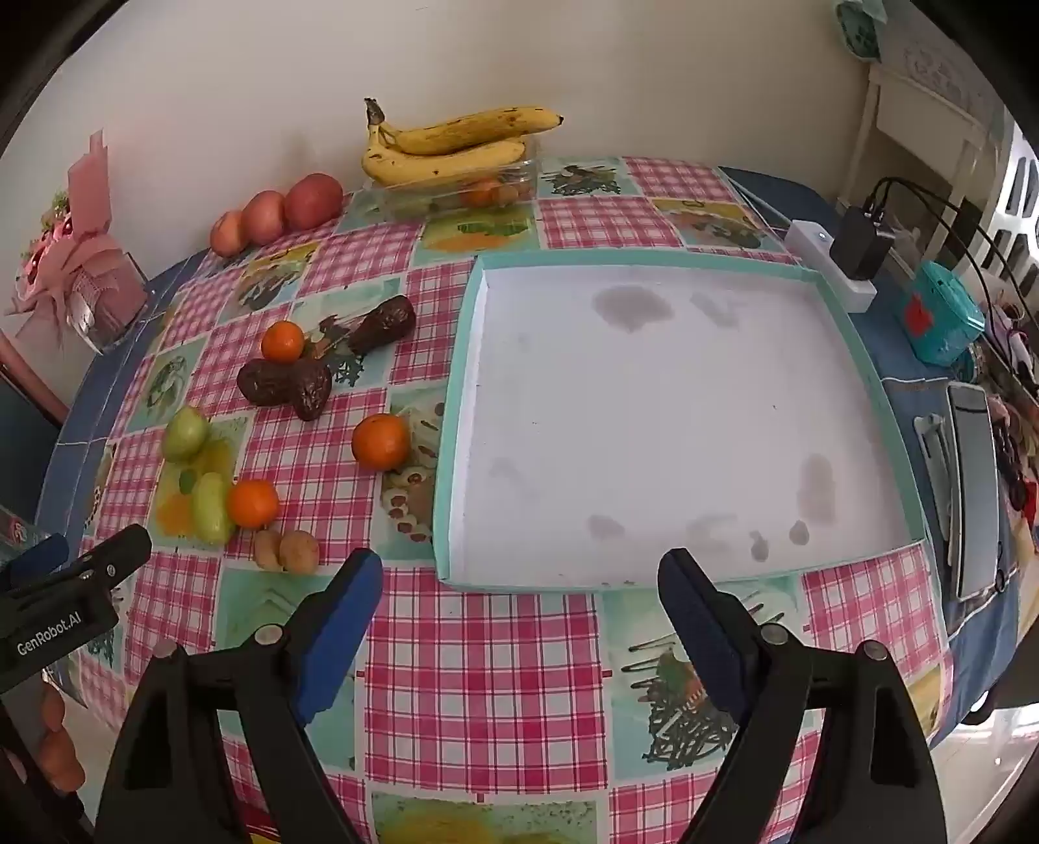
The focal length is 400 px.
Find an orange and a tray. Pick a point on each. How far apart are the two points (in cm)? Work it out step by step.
Orange: pixel (380, 443), depth ~ 21.5 cm
Tray: pixel (640, 402), depth ~ 23.3 cm
Gap across the image ~ 15.4 cm
Depth gap = 23.3 - 21.5 = 1.8 cm
Straight-line distance = sqrt(gap across the image**2 + depth gap**2) = sqrt(15.4**2 + 1.8**2) = 15.5 cm
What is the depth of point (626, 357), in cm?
25.0
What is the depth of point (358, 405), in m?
0.260
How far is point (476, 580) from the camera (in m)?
0.197
